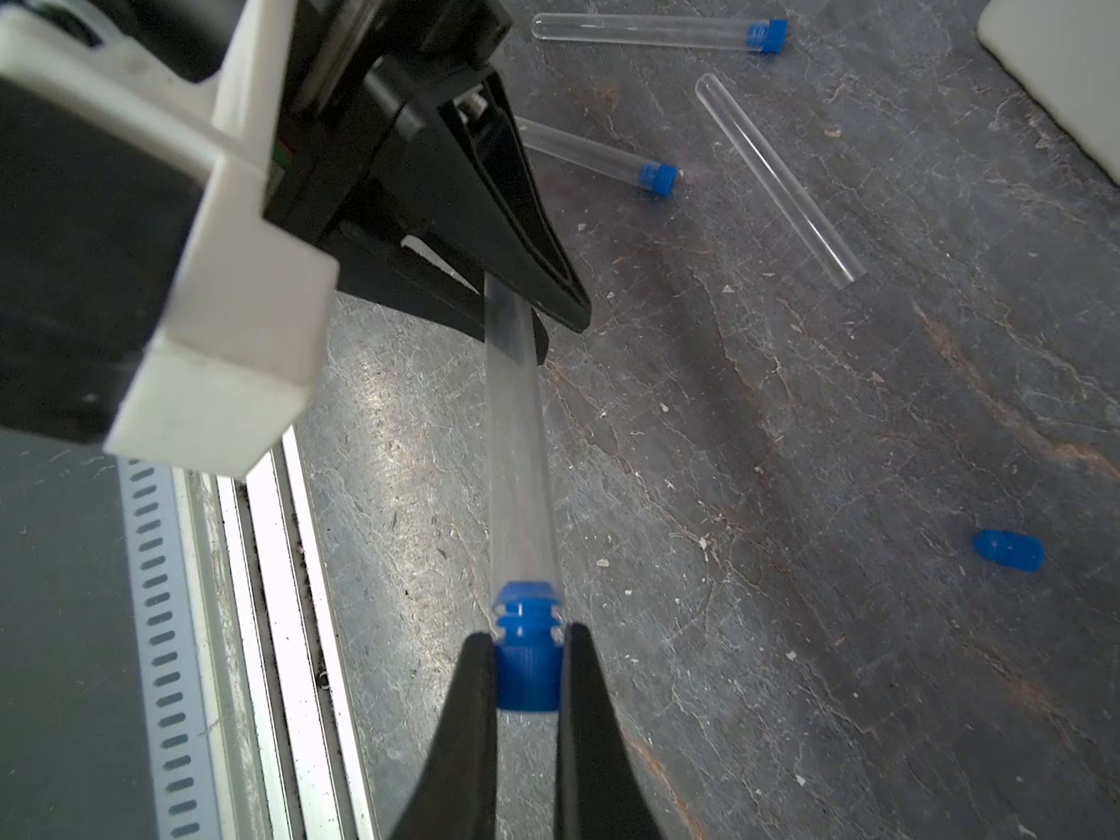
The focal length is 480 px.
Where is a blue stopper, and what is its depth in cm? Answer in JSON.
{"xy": [529, 656], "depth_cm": 8.7}
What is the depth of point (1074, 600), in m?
0.231
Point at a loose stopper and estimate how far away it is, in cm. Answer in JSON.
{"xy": [1007, 551], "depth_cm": 22.8}
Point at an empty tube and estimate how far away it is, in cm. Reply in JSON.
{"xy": [778, 181], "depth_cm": 28.9}
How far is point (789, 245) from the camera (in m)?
0.281
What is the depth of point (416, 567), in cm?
28.0
